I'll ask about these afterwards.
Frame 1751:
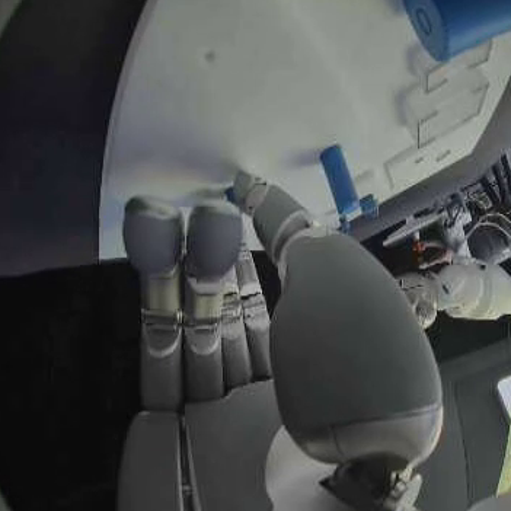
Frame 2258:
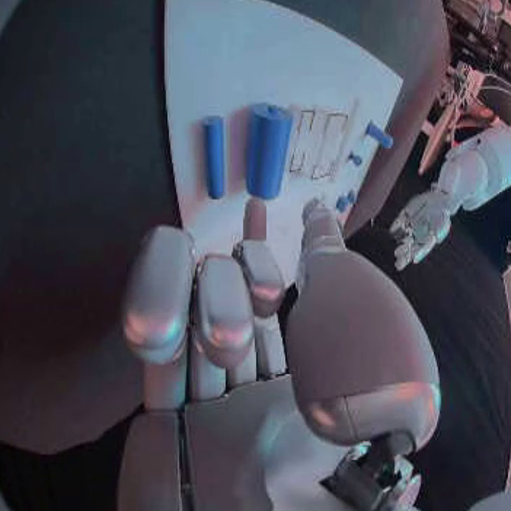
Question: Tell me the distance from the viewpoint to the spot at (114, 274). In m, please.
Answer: 0.140 m.

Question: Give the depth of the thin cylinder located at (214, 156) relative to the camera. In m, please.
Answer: 0.128 m.

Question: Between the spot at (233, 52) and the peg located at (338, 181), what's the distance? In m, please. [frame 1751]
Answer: 0.086 m.

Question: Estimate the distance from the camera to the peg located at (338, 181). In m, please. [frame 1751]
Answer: 0.112 m.

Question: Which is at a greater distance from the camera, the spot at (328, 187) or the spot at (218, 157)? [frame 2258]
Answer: The spot at (328, 187).

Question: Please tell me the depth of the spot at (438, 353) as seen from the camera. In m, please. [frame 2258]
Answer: 0.701 m.

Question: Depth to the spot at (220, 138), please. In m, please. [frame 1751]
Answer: 0.089 m.

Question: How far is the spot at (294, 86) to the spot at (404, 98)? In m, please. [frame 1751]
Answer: 0.085 m.

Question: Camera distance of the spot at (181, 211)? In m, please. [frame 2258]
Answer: 0.156 m.

